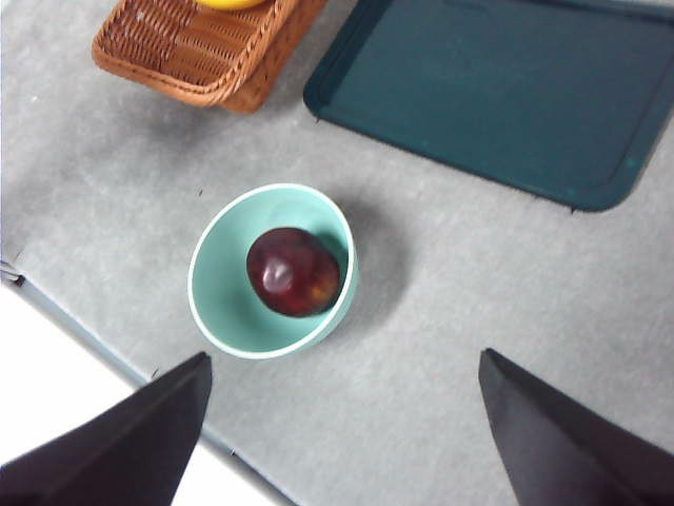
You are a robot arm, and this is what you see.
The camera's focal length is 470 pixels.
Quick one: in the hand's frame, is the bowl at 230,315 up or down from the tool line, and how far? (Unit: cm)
8.8 centimeters down.

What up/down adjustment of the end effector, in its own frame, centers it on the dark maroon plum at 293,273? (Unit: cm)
5.0 centimeters down.

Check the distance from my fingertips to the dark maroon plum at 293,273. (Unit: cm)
About 18.2 centimeters.

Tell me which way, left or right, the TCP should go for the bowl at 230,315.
Left.

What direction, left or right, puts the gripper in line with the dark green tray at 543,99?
Right.

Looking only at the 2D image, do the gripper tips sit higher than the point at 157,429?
Yes.

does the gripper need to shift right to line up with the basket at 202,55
No.

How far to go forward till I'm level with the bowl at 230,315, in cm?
About 18.5 centimeters.

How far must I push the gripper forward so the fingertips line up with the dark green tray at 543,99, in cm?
About 25.3 centimeters.

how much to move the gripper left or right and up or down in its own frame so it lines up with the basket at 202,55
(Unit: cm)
14.1 centimeters left and 8.2 centimeters up.

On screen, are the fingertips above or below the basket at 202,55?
Below.

